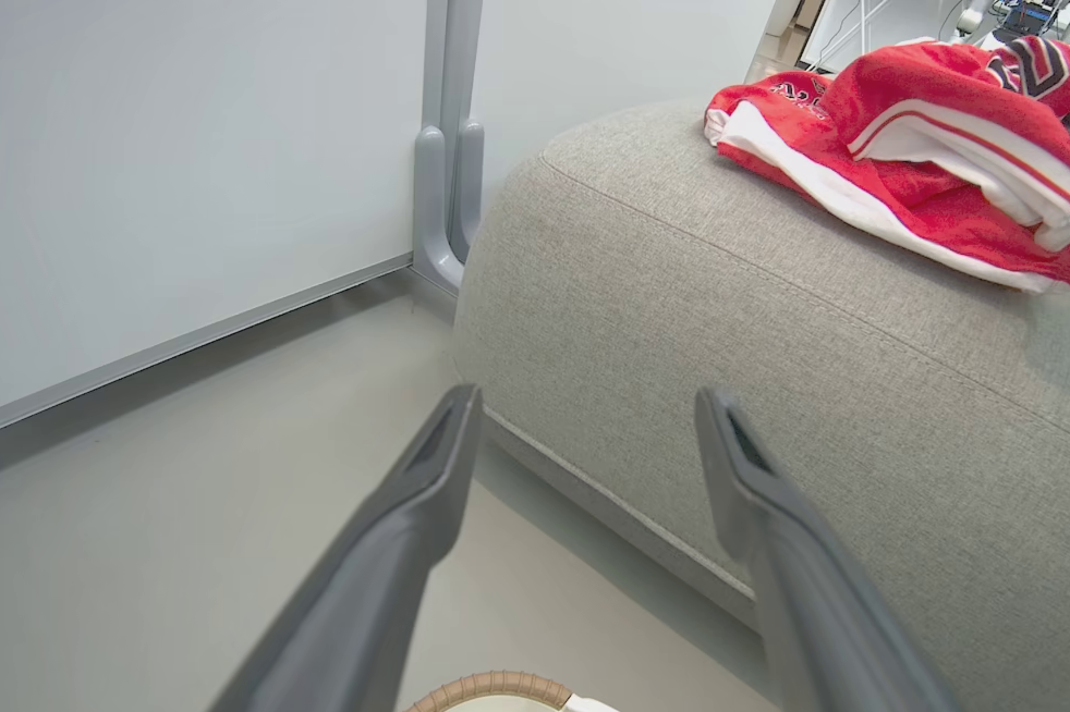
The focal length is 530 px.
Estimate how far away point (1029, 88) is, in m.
0.297
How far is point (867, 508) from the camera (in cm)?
30.7
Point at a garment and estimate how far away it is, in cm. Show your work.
Pixel: (923, 143)
Edge pixels: (892, 241), (966, 44)
Apparent size = sqrt((966 - 892)^2 + (241 - 44)^2) = 210 px
Physical size ≈ 12.4 cm
Depth = focal length * physical size / apparent size = 530 * 12.4 / 210 = 31.3 cm
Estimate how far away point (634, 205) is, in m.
0.345
